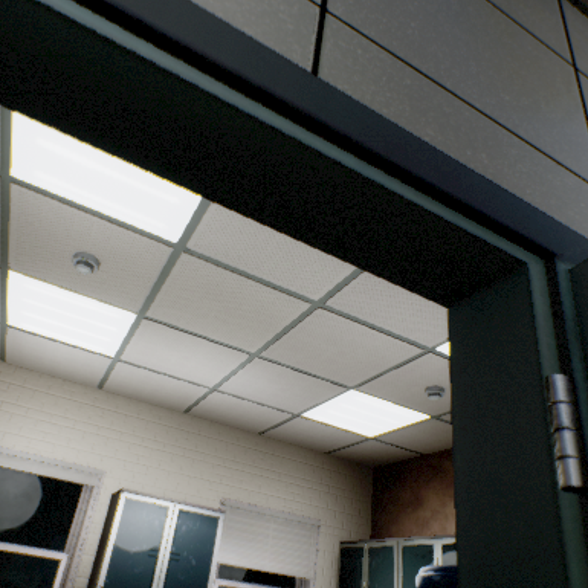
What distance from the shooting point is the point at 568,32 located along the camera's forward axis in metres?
1.67

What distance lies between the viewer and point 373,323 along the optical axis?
351 centimetres

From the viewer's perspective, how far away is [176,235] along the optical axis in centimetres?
294

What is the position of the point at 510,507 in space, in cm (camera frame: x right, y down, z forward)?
(35, 35, 77)

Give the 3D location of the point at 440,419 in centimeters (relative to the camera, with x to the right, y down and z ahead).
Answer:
(147, 129, 490)

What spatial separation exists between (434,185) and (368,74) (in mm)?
260

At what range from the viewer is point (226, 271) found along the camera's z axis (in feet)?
10.4

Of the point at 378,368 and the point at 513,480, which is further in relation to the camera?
the point at 378,368

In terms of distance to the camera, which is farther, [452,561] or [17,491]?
[17,491]

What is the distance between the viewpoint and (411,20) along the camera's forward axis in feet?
3.80

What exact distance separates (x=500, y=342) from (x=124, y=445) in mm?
5001

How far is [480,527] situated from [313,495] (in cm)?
561

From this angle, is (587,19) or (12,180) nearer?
(587,19)

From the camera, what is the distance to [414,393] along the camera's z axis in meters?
4.42

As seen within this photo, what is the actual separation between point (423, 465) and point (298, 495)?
158 centimetres

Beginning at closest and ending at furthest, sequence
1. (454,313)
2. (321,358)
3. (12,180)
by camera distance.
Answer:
(454,313), (12,180), (321,358)

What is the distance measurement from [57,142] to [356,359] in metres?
2.62

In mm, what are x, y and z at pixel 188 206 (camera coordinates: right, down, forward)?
(-582, -459, 2729)

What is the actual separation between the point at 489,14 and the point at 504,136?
1.50 feet

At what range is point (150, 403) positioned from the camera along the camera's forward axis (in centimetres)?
548

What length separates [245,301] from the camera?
11.3ft

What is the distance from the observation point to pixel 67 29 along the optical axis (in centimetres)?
68

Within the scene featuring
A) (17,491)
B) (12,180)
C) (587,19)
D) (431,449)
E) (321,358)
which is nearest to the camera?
(587,19)
